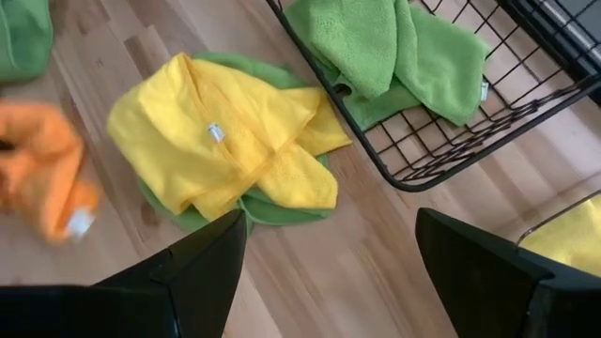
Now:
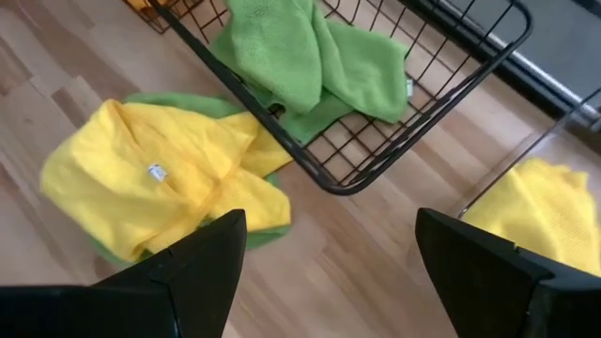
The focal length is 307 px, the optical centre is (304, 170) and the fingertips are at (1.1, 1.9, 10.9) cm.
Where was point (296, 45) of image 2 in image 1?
[374, 26]
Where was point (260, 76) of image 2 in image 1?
[331, 53]
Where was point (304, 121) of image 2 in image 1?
[366, 107]
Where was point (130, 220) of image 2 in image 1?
[184, 173]
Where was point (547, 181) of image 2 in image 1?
out of view
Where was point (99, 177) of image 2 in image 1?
[161, 127]
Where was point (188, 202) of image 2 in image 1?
[240, 166]
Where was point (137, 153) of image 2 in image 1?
[200, 110]
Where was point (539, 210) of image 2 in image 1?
out of view
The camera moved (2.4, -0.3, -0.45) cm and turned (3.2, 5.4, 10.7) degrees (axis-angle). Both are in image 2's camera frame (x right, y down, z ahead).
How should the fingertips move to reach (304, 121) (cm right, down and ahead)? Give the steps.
Same point in image 1: (366, 107)
Lens distortion: small
Corrected for the turn = (366, 107) rotated by (-3.2, -5.4, -10.7) degrees = (325, 118)
Disparity in x = 325 - 304 = 21 px
Pixels from centre = 325 - 304 = 21 px
Depth = (focal length * move right - pixels from centre * move ahead) / disparity = (307 * 2.4 - 21 * (-0.45)) / 21 = (736.8 - (-9.45)) / 21 = 746.25 / 21 = 35.5 cm
Right of the camera = (x - centre x) * depth / focal length = (304 - 304) * 35.5 / 307 = 0.0 cm
Down from the camera = (y - centre y) * depth / focal length = (121 - 170) * 35.5 / 307 = -5.7 cm
Offset = (right, down, depth) - fingertips = (0.0, -5.7, 35.5) - (1.1, 1.9, 10.9) = (-1.1, -7.6, 24.6) cm
If I closed now, would that point be between the fingertips? no
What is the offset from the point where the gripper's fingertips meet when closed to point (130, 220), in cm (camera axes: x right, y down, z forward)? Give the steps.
Same point in image 1: (184, 173)
Lens distortion: small
Corrected for the turn = (184, 173) rotated by (-3.2, -5.4, -10.7) degrees = (153, 217)
Disparity in x = 153 - 130 = 23 px
Pixels from centre = 153 - 304 = -151 px
Depth = (focal length * move right - pixels from centre * move ahead) / disparity = (307 * 2.4 - (-151) * (-0.45)) / 23 = (736.8 - 67.95) / 23 = 668.85 / 23 = 29.1 cm
Right of the camera ≈ -16.7 cm
Down from the camera ≈ 4.8 cm
Offset = (right, down, depth) - fingertips = (-16.7, 4.8, 29.1) - (1.1, 1.9, 10.9) = (-17.8, 2.9, 18.2) cm
If I closed now, would that point be between the fingertips? no
